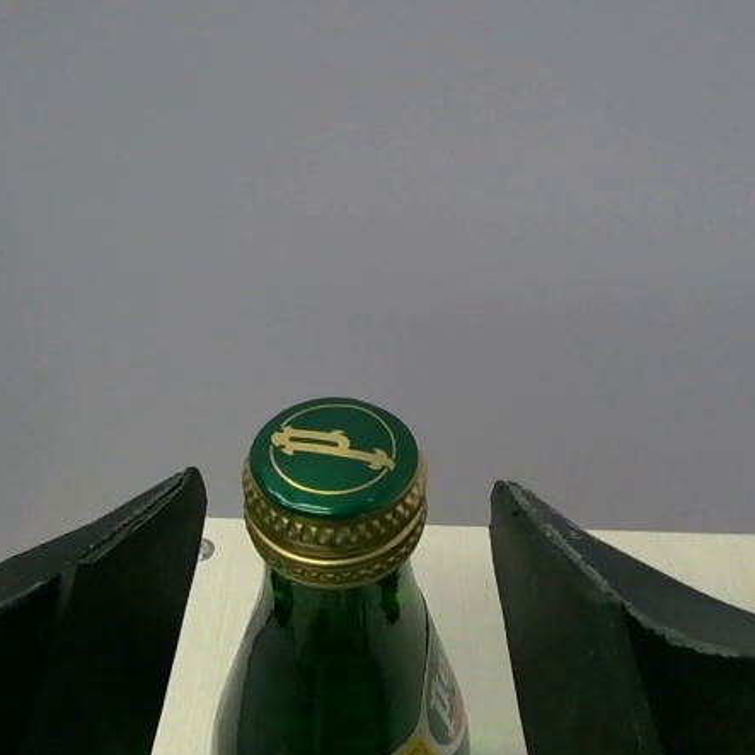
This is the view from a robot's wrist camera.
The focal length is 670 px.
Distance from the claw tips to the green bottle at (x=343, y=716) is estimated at 1.9 in.
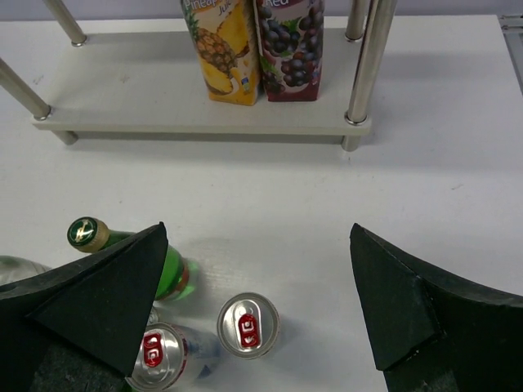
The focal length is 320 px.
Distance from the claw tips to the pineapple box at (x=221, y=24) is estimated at 11.0 in.
